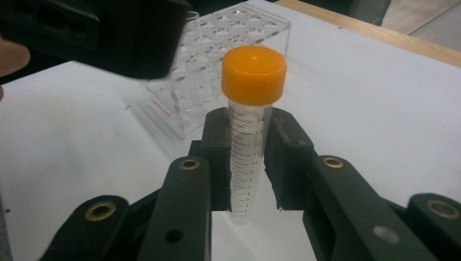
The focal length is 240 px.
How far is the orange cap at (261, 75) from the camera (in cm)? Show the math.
Real size ≈ 1.8 cm
Edge pixels: (222, 75), (284, 75)
Size in the image = 284 − 222 = 62 px
Depth = focal length × real size ÷ size in the image = 240 × 1.8 ÷ 62 = 7.0 cm
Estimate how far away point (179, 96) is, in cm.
20.8
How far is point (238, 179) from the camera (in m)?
0.11
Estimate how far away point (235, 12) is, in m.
0.28
